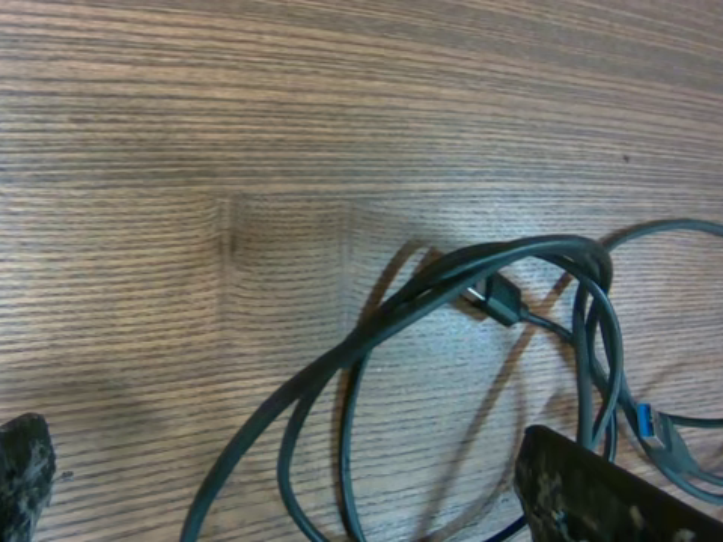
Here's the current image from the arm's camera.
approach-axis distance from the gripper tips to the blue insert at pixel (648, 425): 8 cm
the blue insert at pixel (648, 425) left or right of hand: right
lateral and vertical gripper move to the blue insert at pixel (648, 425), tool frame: right by 14 cm, down by 7 cm
